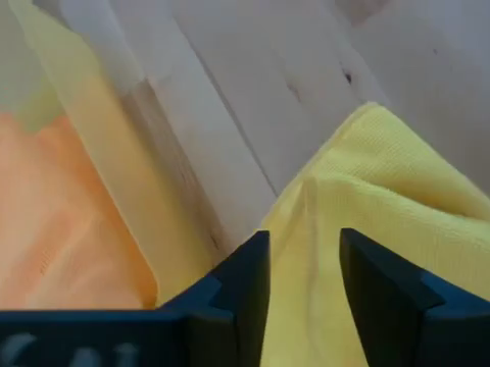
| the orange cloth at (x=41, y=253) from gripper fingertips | 15.9cm |
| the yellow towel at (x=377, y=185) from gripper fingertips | 7.2cm |
